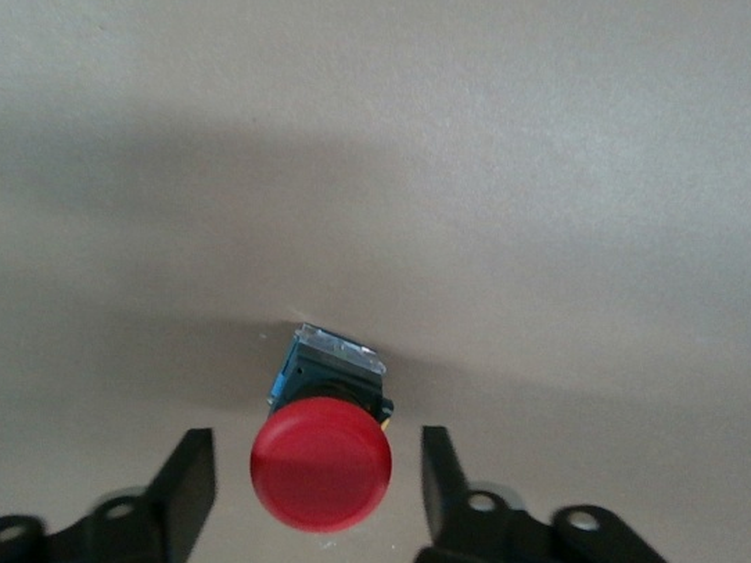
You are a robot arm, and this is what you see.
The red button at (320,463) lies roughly 0.009 meters from the fingertips.
